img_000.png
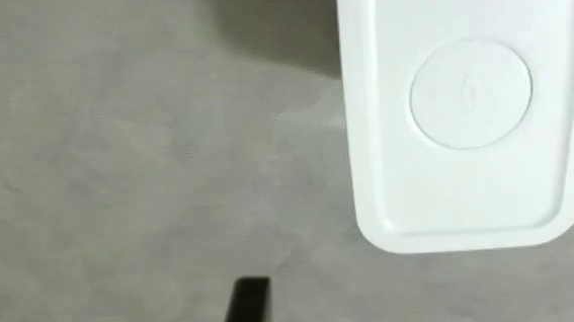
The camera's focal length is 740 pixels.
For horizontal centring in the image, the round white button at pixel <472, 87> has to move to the left.
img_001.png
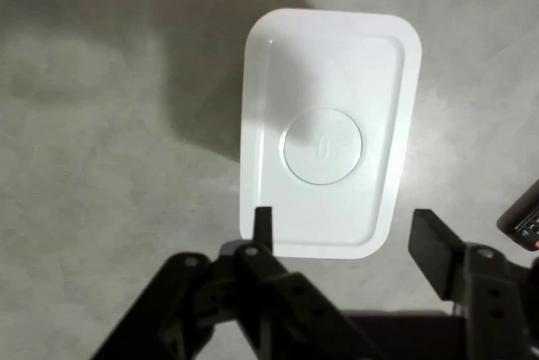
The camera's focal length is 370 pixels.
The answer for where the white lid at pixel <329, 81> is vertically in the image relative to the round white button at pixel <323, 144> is up.
